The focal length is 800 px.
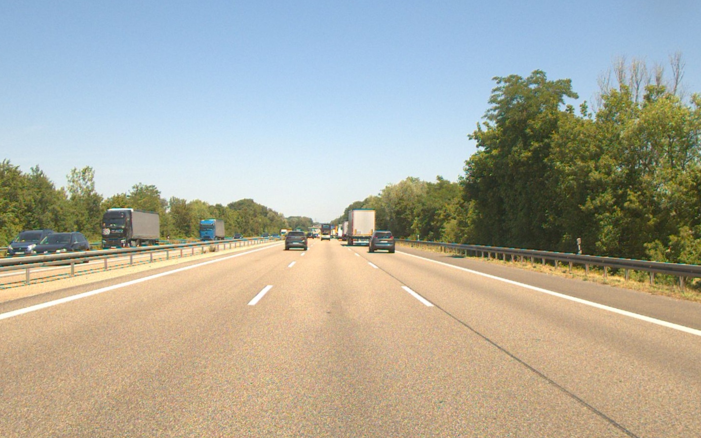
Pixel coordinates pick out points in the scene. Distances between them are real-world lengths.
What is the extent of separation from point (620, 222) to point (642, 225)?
1052mm

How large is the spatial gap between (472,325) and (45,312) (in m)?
7.60

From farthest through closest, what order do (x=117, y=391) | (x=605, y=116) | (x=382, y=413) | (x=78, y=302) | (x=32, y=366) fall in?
(x=605, y=116)
(x=78, y=302)
(x=32, y=366)
(x=117, y=391)
(x=382, y=413)

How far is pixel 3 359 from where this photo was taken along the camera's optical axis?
9.34 meters

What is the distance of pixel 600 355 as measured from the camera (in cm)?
1013

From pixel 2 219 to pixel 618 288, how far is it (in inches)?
2697

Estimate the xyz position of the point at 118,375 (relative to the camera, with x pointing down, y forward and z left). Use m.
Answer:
(1.57, 8.39, 2.45)

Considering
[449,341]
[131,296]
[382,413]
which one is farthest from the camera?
[131,296]

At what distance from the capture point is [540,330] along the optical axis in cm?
1260

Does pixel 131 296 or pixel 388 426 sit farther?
pixel 131 296

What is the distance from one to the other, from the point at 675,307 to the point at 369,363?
1031 cm

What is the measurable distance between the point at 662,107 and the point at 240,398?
34534mm

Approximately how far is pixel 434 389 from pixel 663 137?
39.2 metres

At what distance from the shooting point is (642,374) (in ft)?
28.7

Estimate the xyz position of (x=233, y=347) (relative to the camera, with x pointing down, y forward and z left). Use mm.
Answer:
(1596, 10392, 1526)

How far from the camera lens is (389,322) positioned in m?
13.5

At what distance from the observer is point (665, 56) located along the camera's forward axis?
155 feet

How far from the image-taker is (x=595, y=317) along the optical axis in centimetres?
1481

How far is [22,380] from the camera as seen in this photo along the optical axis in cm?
801

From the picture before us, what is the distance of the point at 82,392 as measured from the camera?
7.53 metres

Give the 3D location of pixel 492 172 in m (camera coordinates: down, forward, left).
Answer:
(-3.14, 56.54, -10.05)

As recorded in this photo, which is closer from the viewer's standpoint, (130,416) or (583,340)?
(130,416)
